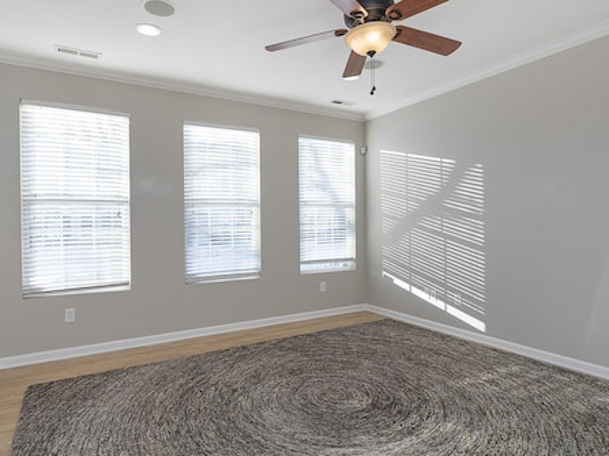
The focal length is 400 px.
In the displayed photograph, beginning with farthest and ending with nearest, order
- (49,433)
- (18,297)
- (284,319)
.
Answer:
(284,319) > (18,297) > (49,433)

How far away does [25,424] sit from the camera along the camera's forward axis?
2.53 meters

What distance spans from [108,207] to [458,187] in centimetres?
358

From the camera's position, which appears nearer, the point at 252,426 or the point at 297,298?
the point at 252,426

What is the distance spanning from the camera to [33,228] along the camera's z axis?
3618 millimetres

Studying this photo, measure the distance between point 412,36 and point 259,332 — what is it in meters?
3.36

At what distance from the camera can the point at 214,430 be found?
2457mm

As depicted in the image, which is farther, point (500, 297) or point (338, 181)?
point (338, 181)

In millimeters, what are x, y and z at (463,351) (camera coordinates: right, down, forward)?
(1489, 1156, 3786)

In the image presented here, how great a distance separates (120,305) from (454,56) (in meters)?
3.95

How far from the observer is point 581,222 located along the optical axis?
3.28 metres

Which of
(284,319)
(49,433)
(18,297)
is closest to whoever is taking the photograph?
(49,433)

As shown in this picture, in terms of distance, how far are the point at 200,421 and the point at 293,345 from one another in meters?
1.59

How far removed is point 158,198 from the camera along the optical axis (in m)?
4.14

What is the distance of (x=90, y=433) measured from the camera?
2414 mm

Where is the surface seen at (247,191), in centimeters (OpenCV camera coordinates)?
(-68, -44, 472)

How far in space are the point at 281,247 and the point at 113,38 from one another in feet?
9.15

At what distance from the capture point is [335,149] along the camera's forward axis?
17.8 ft

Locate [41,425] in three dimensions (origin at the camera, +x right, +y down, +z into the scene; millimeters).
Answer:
(-1625, 1217, 2509)

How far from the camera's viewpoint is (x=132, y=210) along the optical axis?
4004 mm

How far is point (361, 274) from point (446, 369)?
7.59 feet

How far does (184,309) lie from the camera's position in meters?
4.32
